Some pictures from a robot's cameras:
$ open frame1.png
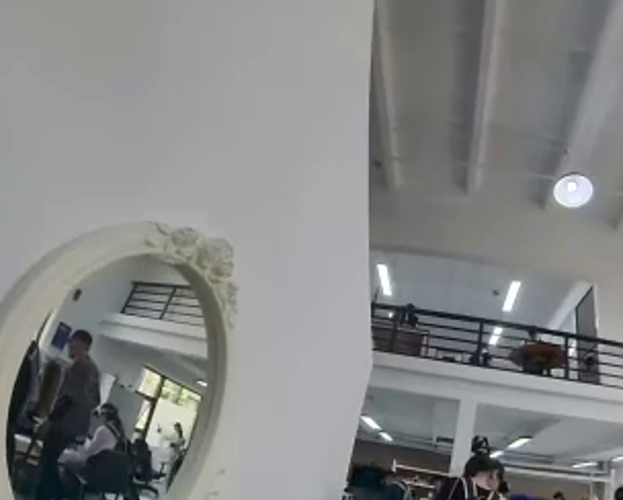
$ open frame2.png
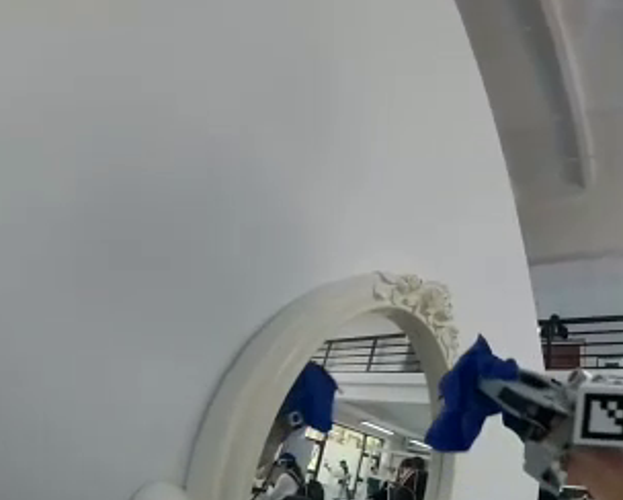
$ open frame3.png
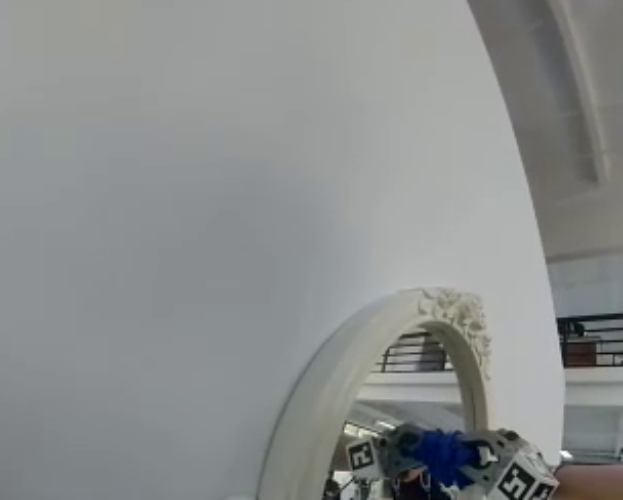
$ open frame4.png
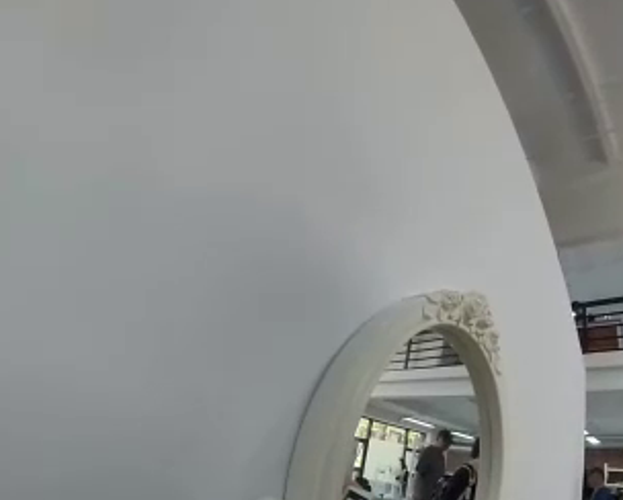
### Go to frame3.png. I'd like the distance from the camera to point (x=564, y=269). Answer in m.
The depth is 3.97m.

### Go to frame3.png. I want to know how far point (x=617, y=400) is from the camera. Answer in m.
1.80m.

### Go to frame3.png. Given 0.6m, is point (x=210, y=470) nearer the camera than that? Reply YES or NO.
YES.

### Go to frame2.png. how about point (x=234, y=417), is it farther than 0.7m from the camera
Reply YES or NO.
NO.

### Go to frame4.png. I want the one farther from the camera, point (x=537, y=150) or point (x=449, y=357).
Point (x=537, y=150).

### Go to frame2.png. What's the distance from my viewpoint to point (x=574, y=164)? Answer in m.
Estimated at 3.44m.

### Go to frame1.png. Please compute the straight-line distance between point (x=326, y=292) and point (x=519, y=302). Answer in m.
4.81m or so.

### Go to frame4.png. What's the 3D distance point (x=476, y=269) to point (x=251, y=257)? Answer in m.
0.57m

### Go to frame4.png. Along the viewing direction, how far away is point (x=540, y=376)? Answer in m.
It's about 0.82m away.

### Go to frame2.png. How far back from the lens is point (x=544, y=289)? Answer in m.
Roughly 4.33m from the viewpoint.

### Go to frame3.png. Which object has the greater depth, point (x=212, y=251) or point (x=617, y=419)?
Point (x=617, y=419) is the more distant one.

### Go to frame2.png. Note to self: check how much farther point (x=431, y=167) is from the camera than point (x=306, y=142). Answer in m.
Depth difference is 0.26m.

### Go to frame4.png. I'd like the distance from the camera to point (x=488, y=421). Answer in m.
Its depth is about 0.53m.

